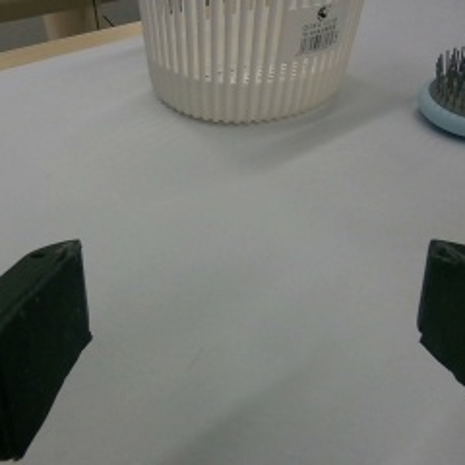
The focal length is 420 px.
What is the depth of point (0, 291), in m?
0.073
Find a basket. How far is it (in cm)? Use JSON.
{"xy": [247, 57], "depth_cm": 25.7}
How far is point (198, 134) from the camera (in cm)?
28.5
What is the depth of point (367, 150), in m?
0.276
